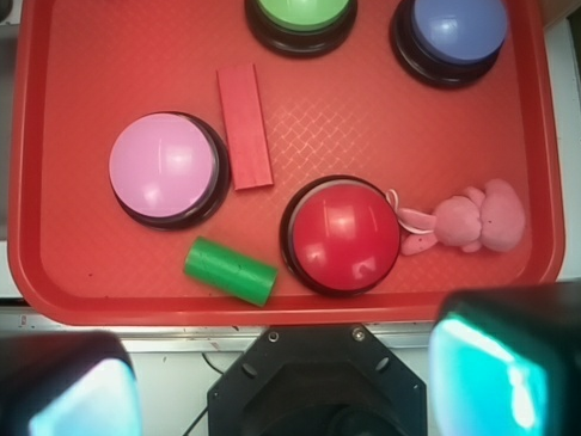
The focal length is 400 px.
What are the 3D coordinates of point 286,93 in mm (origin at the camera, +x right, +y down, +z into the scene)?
(-3, -98, 309)

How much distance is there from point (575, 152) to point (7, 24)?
1.614ft

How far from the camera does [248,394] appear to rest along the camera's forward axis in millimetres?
265

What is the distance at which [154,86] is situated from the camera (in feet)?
1.01

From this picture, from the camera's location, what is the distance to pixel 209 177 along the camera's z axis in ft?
0.89

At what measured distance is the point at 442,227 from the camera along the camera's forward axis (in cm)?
28.1

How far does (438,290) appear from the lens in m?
0.30

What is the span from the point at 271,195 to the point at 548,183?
0.21 metres

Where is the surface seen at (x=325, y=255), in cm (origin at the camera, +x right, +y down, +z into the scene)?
(2.4, 2.5, 26.5)

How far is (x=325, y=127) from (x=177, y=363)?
21.3 centimetres

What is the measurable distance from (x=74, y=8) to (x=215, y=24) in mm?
121

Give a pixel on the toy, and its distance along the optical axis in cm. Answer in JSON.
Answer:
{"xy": [472, 221], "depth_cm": 27.7}

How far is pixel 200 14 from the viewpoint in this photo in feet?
1.03

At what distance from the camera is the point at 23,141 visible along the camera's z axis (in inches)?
11.26

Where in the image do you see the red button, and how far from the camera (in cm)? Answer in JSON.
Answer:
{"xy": [343, 234], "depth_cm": 26.3}

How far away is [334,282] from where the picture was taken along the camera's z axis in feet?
0.88
